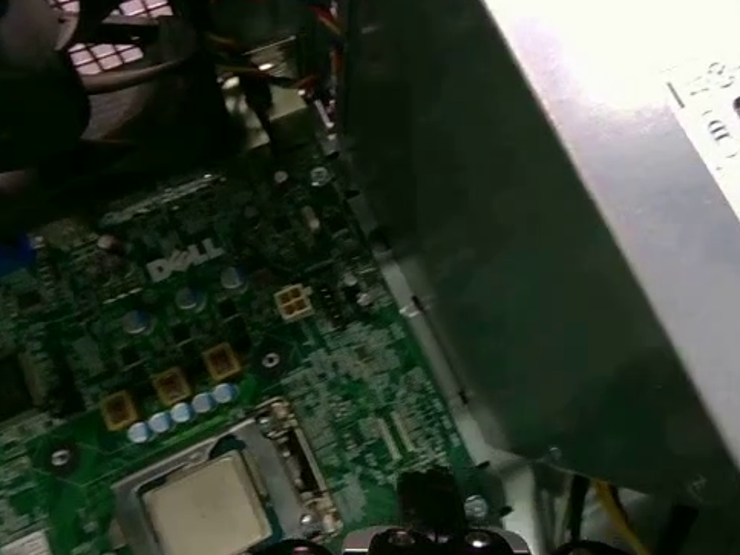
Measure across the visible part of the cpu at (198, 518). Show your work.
Physical size: about 3.4 cm
Opposite edges: (155, 535), (259, 496)
Apparent size = sqrt((259 - 155)^2 + (535 - 496)^2) = 111 px
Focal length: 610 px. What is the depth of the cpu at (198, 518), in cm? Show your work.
Distance from the camera = focal length * physical size / apparent size = 610 * 3.4 / 111 = 18.7 cm
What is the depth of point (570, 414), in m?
0.128
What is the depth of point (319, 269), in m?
0.219
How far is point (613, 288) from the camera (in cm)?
9.0
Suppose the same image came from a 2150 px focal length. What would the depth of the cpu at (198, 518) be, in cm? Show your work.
Distance from the camera = focal length * physical size / apparent size = 2150 * 3.4 / 111 = 65.9 cm
